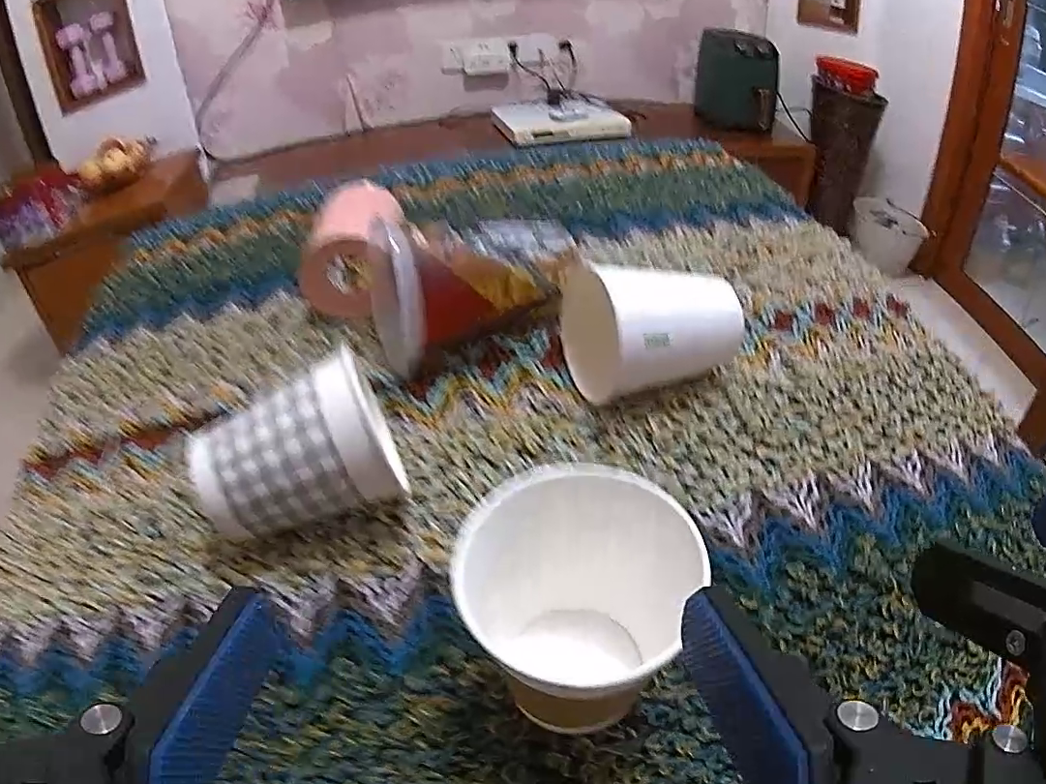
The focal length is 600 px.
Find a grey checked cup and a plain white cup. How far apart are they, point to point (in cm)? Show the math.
Grey checked cup: at (297, 452), depth ≈ 23.1 cm
Plain white cup: at (650, 329), depth ≈ 27.2 cm
Offset across the image ≈ 16.5 cm
Depth offset = 27.2 - 23.1 = 4.1 cm
Straight-line distance = sqrt(offset across the image^2 + depth offset^2) = sqrt(16.5^2 + 4.1^2) = 17.0 cm
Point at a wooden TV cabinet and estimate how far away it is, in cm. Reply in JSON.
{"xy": [789, 163], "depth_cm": 140.3}
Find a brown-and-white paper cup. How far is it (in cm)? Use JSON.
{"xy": [572, 619], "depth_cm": 22.6}
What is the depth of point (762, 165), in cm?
140.2
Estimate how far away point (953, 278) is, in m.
1.41
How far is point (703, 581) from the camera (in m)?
0.15
